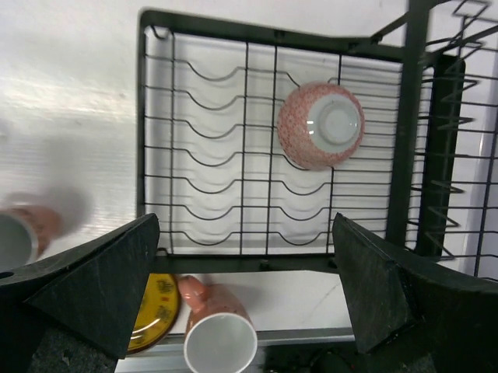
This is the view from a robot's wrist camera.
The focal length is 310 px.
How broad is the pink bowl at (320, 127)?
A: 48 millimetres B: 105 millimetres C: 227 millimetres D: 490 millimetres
B: 105 millimetres
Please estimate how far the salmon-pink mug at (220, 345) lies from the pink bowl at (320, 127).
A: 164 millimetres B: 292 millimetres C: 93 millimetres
B: 292 millimetres
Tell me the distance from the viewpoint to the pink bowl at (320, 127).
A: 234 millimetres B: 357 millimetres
B: 357 millimetres
